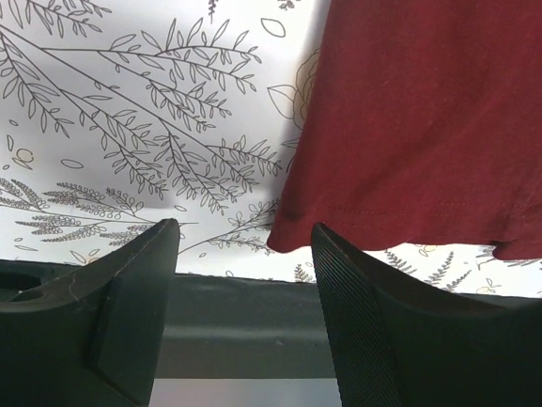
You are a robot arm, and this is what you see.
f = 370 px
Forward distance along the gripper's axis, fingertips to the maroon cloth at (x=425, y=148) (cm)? 2.8
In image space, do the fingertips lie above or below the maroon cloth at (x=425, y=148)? below
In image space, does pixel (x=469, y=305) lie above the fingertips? no
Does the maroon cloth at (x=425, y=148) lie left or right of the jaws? right
